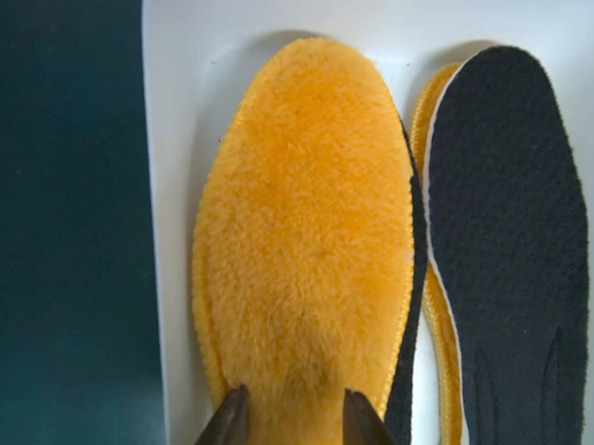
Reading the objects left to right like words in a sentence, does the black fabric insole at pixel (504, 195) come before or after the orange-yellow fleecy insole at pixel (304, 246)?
After
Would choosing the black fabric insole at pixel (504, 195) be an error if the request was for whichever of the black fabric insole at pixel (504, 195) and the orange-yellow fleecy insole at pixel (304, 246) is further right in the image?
No
